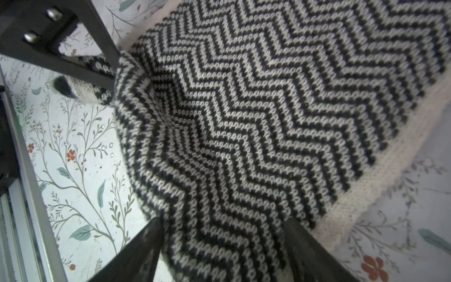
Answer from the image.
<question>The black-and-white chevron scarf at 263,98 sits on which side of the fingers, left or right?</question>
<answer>Right</answer>
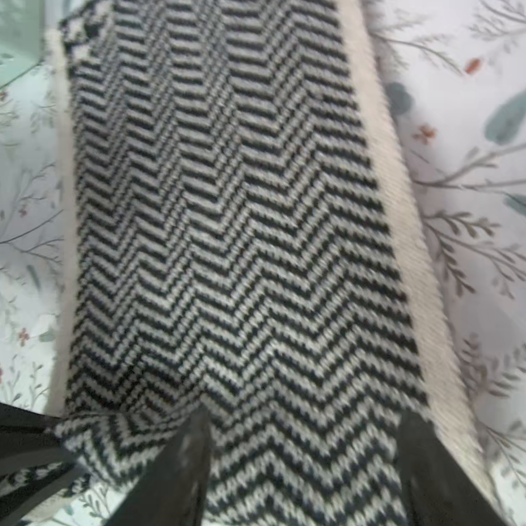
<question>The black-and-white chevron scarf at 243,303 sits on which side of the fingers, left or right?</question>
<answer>Left</answer>
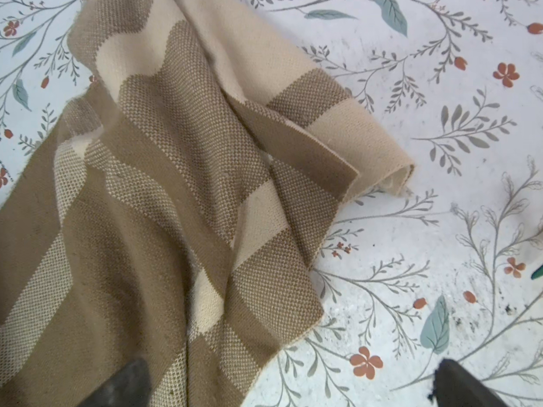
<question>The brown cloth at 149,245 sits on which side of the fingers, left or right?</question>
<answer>Left</answer>
